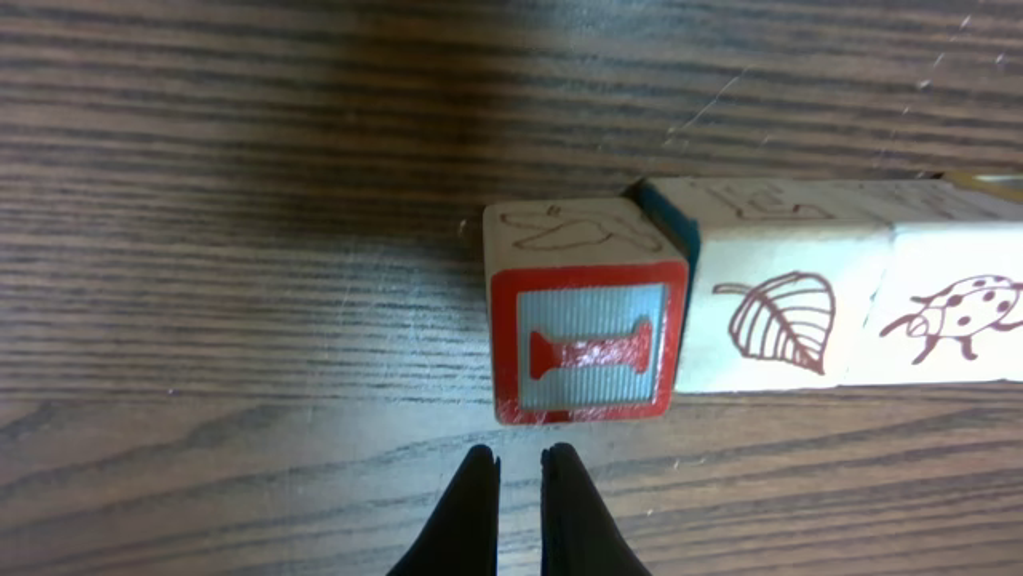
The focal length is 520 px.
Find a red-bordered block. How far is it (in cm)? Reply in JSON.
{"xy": [644, 349], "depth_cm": 8.2}
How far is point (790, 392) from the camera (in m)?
0.129
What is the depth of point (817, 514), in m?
0.150
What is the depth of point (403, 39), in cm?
8.7
